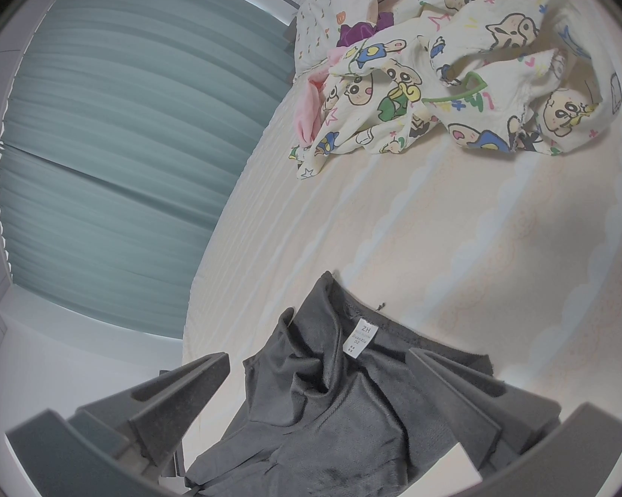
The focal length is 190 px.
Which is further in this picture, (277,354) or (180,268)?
(180,268)

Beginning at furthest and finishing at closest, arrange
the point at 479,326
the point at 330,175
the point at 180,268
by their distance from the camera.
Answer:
the point at 180,268 > the point at 330,175 > the point at 479,326

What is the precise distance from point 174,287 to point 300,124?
204.4cm

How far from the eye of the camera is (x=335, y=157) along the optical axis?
0.945 feet

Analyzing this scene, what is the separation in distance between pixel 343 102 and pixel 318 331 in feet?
0.848

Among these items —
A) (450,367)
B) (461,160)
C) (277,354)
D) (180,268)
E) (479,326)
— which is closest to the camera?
(450,367)

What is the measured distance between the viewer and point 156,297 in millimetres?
1656

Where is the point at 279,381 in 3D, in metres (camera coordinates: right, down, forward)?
(-0.035, 0.147, 0.186)

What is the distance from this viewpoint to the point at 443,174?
141 millimetres

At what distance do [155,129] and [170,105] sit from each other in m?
0.192

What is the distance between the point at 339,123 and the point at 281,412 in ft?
1.134

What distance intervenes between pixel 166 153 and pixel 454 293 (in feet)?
5.409

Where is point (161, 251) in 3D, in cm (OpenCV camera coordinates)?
(-132.0, 1.2, 145.5)

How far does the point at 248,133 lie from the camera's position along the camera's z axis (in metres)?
1.248

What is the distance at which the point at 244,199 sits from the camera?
721mm

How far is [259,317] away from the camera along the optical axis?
309 mm

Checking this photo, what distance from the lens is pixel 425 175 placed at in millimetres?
156

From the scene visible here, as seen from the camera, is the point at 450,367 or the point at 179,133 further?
the point at 179,133

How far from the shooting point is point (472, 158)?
0.400ft

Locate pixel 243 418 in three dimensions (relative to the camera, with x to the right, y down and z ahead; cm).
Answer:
(-10.7, 26.5, 23.0)

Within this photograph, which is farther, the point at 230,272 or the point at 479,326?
the point at 230,272

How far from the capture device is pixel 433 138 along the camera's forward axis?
15.7 centimetres

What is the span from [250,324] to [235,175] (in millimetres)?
1341
